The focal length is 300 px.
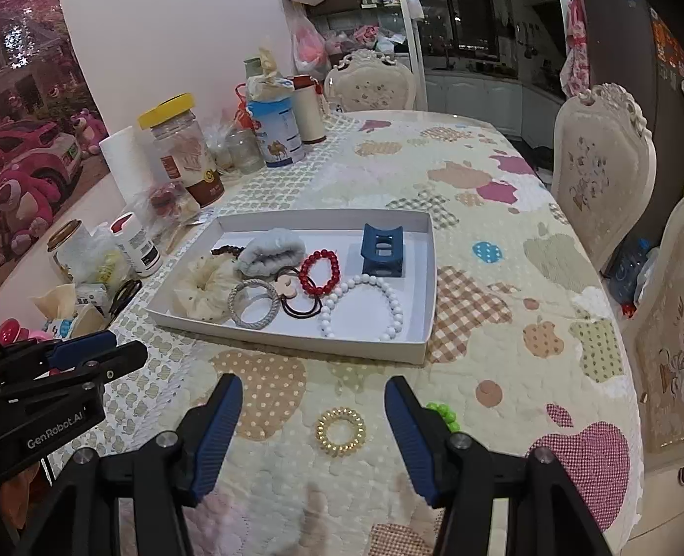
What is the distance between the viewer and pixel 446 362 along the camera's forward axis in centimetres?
25.6

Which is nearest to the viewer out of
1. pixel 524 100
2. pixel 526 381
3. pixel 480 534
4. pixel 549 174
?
pixel 480 534

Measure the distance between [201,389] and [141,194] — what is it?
42.0cm

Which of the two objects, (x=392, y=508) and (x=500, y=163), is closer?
(x=392, y=508)

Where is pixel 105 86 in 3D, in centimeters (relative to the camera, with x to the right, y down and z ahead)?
(-48.5, -43.4, 39.3)

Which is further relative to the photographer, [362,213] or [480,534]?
[362,213]

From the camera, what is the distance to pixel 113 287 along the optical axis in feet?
1.33

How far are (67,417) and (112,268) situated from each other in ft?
1.44

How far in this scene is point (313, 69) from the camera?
4.133 ft

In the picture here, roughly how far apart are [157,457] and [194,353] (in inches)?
10.74

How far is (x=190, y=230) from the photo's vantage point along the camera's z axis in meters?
0.52

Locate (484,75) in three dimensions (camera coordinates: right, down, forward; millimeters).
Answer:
(1570, -2174, 2406)

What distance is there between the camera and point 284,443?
0.722 ft

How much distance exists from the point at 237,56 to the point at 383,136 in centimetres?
63.7

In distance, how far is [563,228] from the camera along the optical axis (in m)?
0.37

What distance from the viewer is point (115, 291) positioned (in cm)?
40.5

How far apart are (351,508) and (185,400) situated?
0.19m

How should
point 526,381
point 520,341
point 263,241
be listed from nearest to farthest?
point 526,381 < point 520,341 < point 263,241

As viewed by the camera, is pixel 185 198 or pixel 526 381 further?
pixel 185 198

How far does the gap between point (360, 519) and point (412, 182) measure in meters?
0.50

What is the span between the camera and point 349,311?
1.029 feet

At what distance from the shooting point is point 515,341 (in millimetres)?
258

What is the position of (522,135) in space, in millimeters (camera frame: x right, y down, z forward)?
(2043, -1608, 2640)
